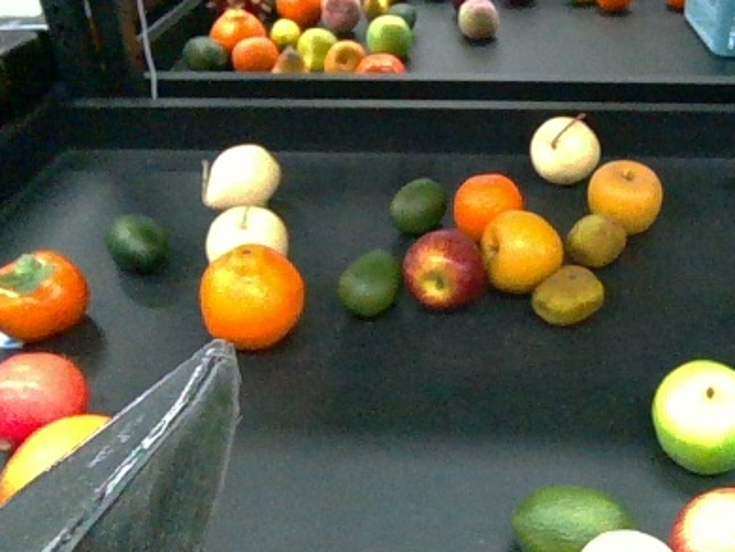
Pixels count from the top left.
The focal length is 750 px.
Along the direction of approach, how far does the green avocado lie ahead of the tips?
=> 248 millimetres
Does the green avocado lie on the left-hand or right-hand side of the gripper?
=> right
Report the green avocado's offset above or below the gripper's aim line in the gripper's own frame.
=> down: 368 millimetres
